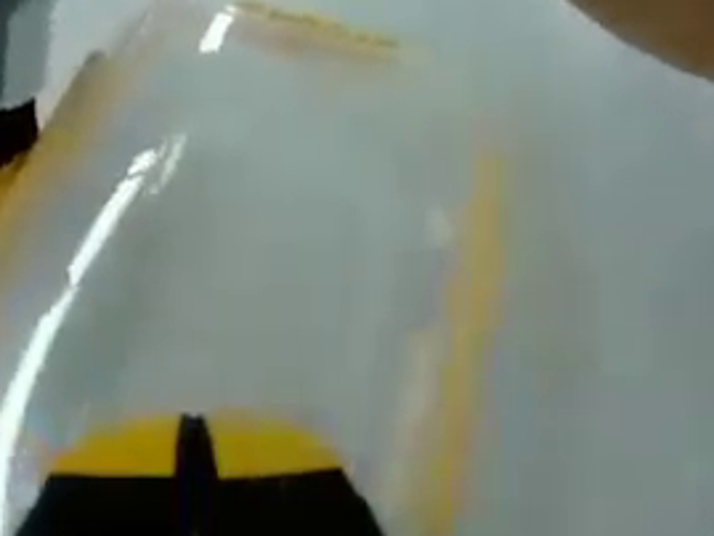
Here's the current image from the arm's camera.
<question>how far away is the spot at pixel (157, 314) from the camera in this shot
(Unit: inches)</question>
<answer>Approximately 7.9in</answer>
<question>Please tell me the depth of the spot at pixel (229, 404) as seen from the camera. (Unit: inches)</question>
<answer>Approximately 7.6in</answer>
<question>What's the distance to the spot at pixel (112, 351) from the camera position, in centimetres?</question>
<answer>Approximately 19.0cm</answer>
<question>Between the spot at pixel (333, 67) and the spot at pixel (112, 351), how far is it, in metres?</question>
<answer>Approximately 0.172m</answer>
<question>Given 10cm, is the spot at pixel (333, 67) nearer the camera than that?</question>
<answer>No</answer>
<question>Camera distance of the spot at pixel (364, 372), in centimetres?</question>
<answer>Approximately 21.1cm</answer>
